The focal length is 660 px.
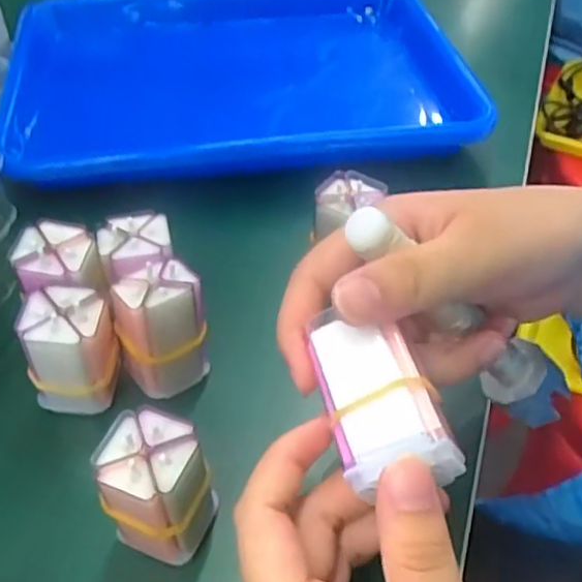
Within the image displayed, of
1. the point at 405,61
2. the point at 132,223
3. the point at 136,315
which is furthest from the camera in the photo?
the point at 405,61

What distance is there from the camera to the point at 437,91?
1.648 ft

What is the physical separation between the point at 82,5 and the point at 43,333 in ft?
1.257

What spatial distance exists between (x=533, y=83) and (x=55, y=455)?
2.342ft

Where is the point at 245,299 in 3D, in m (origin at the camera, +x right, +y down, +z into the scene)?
(-0.031, 0.006, 0.454)

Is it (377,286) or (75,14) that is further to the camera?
(75,14)

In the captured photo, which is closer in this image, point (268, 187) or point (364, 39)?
point (268, 187)

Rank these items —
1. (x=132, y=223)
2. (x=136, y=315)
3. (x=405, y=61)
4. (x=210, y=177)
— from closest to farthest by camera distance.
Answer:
1. (x=136, y=315)
2. (x=132, y=223)
3. (x=210, y=177)
4. (x=405, y=61)

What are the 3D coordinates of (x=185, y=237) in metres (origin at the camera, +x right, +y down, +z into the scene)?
(-0.072, -0.037, 0.449)

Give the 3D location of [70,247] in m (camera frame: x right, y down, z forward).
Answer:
(-0.104, -0.021, 0.313)

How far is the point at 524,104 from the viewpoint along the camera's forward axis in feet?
2.706

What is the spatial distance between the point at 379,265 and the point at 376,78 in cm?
35.5

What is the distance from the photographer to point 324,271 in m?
0.240

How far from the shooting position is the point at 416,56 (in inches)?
21.08

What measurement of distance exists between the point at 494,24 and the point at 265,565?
0.687m

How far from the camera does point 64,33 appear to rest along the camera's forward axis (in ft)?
1.799

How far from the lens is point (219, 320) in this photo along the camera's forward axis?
0.456 m

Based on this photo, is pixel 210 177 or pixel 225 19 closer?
pixel 210 177

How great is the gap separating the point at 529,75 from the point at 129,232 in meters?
0.632

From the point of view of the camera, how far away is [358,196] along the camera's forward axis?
34.1 cm

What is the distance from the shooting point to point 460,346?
25.0 centimetres

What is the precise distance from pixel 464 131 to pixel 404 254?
0.240 metres

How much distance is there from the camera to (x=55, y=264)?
0.998 ft
